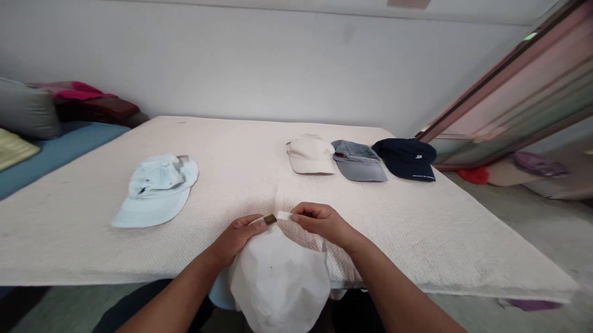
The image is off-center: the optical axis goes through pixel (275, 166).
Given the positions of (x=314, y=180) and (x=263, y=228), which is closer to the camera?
(x=263, y=228)

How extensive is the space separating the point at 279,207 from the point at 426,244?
35.8cm

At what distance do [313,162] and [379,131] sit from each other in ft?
1.804

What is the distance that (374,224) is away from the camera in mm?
368

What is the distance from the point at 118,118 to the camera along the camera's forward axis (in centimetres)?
69.0

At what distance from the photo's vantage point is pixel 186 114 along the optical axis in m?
0.779

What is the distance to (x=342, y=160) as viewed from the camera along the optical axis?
0.531 metres

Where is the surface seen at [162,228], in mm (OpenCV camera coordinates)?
(-258, 189, 336)

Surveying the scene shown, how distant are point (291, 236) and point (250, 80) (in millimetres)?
865

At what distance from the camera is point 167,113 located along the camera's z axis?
0.803 metres

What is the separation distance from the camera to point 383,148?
1.916 ft

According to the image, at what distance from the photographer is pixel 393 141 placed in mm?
571

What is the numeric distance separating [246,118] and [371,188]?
686mm

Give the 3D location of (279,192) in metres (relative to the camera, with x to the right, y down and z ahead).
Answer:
(0.013, 0.101, 0.428)

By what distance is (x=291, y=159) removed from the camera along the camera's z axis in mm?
539

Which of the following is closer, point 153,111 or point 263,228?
point 263,228

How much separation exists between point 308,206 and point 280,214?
5.2 cm

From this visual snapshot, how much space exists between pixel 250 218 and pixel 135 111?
88.7 cm

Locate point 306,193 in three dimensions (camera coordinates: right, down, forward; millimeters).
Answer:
(92, 103, 432)

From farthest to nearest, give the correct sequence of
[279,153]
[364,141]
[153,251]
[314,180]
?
[364,141]
[279,153]
[314,180]
[153,251]

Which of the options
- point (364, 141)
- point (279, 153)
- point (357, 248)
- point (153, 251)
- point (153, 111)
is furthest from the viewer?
point (153, 111)

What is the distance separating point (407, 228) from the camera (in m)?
0.369
